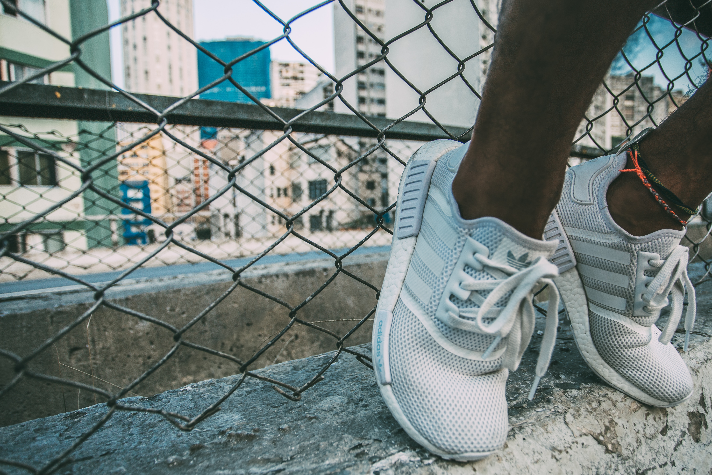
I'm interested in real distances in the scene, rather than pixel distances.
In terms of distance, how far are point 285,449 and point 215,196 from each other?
0.45 m

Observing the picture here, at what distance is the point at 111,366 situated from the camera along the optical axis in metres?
1.76

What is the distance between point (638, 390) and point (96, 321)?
2.03 m

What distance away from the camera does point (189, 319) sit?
196 cm

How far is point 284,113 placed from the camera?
1.39m

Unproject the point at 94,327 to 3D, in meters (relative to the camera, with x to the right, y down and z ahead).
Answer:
(-1.16, 0.41, 1.74)

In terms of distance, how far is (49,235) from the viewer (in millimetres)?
1799

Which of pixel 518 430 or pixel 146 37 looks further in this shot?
pixel 146 37

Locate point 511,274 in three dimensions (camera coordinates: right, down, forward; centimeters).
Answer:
(27, 6, 61)

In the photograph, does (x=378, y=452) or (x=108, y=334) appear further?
(x=108, y=334)

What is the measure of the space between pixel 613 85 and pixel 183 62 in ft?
164

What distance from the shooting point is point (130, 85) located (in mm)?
46455

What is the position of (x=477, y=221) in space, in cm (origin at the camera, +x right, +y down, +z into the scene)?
(21, -3, 63)

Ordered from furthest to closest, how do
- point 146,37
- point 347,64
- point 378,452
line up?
point 146,37 > point 347,64 > point 378,452

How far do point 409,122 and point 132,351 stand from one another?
67.0 inches

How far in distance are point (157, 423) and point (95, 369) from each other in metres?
1.33

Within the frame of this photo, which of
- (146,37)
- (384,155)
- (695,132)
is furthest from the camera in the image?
(146,37)

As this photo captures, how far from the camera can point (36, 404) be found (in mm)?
1613

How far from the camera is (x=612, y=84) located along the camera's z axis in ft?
22.2

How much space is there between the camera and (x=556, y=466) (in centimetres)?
60

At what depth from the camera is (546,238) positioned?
838mm

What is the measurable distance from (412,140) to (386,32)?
21.1m
